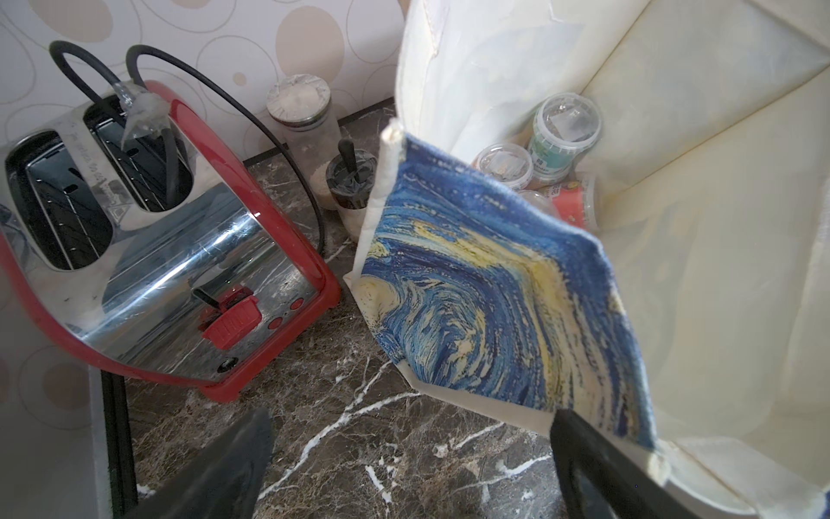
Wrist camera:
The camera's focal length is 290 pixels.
### The pale lid near [298, 99] closer than 180 millimeters to the fingertips?
No.

### The black-capped bottle near [352, 174] closer than 100 millimeters to the fingertips?
No.

